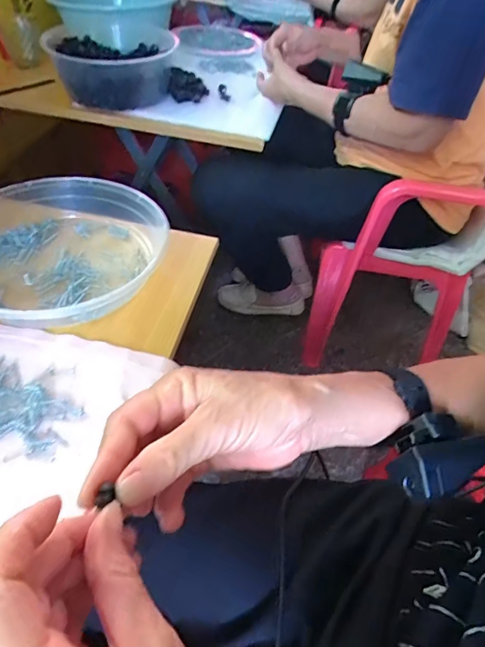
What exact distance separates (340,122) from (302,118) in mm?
118

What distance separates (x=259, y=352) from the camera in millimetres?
1066

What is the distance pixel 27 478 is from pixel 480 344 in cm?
111.8

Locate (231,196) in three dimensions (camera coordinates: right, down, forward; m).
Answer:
(-0.024, -0.275, 0.911)

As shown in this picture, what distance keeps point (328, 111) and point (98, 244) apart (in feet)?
1.522

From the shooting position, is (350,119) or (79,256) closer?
(79,256)

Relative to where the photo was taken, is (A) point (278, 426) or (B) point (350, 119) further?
(B) point (350, 119)

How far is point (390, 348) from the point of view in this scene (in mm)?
1043

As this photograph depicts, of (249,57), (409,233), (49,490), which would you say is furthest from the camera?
(249,57)

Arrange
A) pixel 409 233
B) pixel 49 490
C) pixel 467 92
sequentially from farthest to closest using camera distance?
pixel 409 233, pixel 467 92, pixel 49 490

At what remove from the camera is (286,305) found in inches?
42.19

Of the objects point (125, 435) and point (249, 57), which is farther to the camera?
point (249, 57)

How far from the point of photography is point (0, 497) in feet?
0.894

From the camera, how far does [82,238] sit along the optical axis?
44.4 centimetres

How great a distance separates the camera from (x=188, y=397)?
0.237m

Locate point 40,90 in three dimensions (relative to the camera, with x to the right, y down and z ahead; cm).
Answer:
(-40.0, -46.2, 83.4)

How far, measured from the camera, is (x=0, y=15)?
2.676 ft

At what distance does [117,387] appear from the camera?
1.080ft

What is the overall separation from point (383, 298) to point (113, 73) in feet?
2.781

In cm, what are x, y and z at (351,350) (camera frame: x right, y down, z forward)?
(26.6, 6.5, 102.1)

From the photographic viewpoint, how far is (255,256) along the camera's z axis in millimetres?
1071

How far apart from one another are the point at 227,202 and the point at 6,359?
686mm

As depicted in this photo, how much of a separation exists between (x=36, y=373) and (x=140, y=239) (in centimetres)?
18.7
